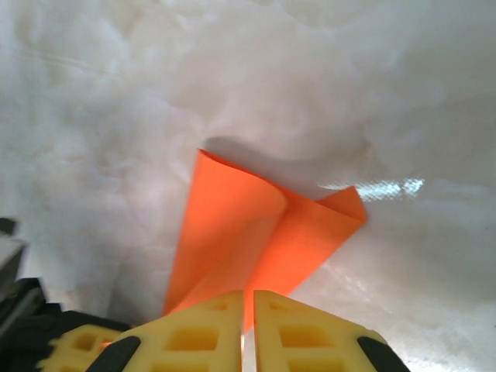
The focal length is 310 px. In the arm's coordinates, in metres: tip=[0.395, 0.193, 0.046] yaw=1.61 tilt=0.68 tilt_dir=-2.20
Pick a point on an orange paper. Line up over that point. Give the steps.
Orange paper: pixel (253, 235)
Where the gripper would land: (297, 271)
Offset right in the picture ≈ -0.018 m
Offset up in the picture ≈ 0.014 m
Picture right, in the arm's axes = (cos(yaw), sin(yaw)) = (cos(1.61), sin(1.61)) = (-0.039, 0.999)
Picture up, in the arm's axes = (-sin(yaw), cos(yaw)) = (-0.999, -0.039)
Move = offset right · picture right + offset up · picture up = -0.018 · (-0.039, 0.999) + 0.014 · (-0.999, -0.039) = (-0.013, -0.019) m
Target = tip + move = (0.395, 0.193) + (-0.013, -0.019) = (0.382, 0.174) m
Length of the move = √((-0.013)² + (-0.019)²) = 0.023 m
Lined up to begin with (within 0.02 m)? 0.023 ≥ 0.02, so no
